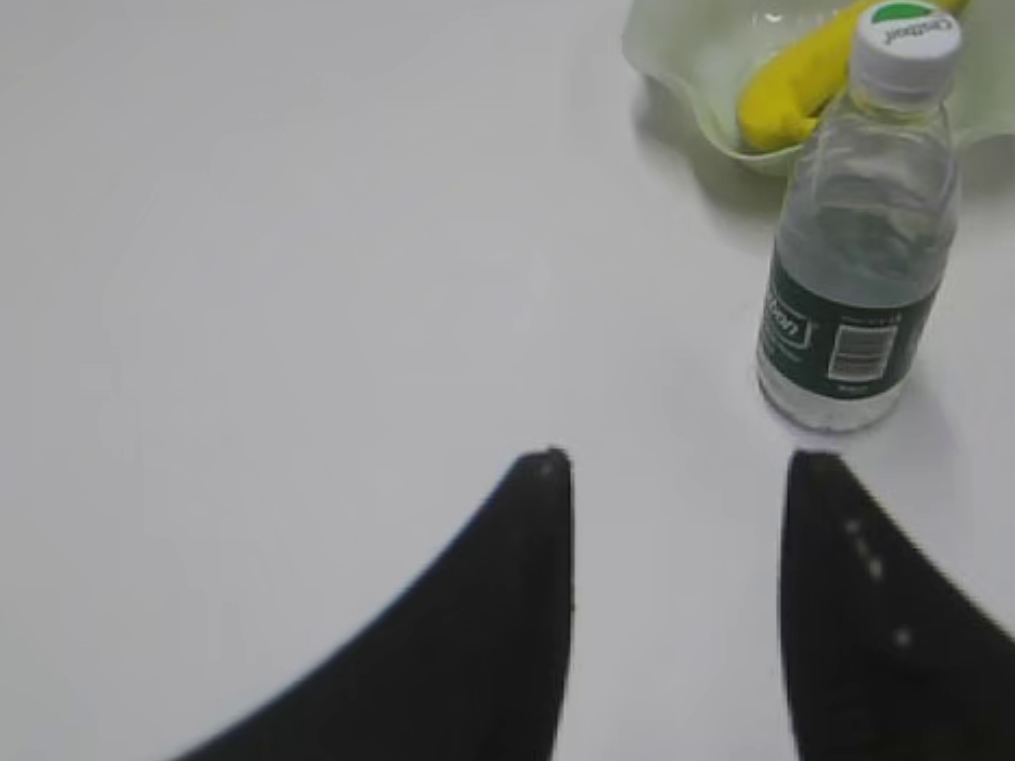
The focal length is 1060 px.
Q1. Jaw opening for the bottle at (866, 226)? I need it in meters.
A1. roughly 0.054 meters

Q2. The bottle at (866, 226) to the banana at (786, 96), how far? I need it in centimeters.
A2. roughly 15.7 centimeters

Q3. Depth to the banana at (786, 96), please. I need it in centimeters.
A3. roughly 48.1 centimeters

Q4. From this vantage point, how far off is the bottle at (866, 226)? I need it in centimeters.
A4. roughly 33.7 centimeters

